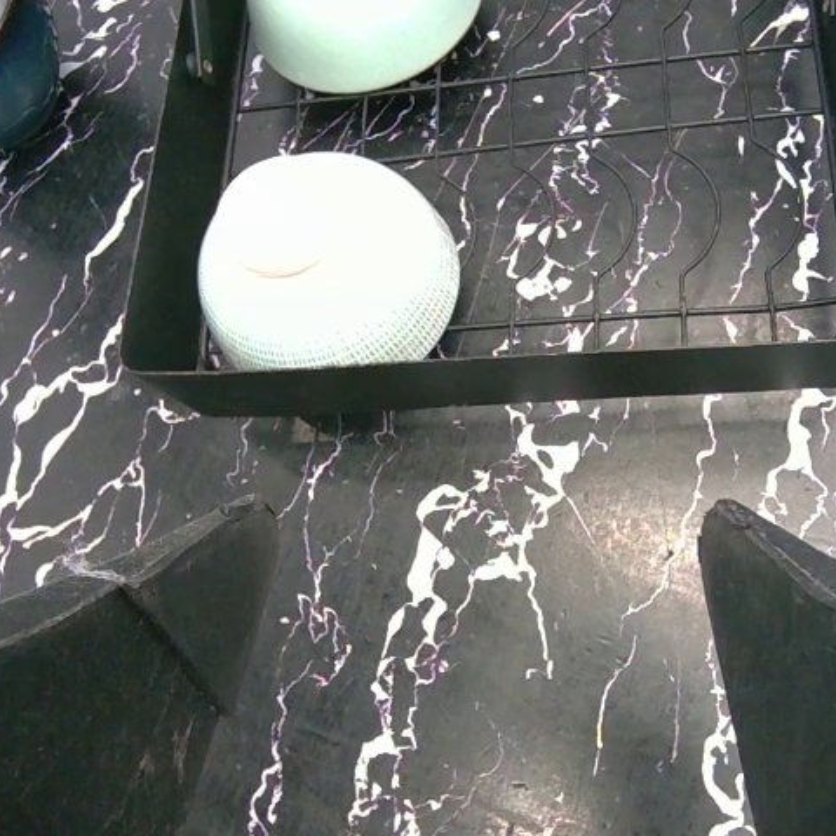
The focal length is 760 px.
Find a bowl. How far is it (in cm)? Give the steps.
Pixel: (343, 44)
Edge pixels: (258, 47), (455, 47)
Apparent size = 455 - 258 = 197 px
Actual size ~ 9.1 cm
Depth = focal length * actual size / apparent size = 760 * 9.1 / 197 = 35.1 cm
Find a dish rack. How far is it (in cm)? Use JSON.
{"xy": [636, 140], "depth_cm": 36.2}
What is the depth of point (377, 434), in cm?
33.8
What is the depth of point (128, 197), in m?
0.397
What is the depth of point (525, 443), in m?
0.327
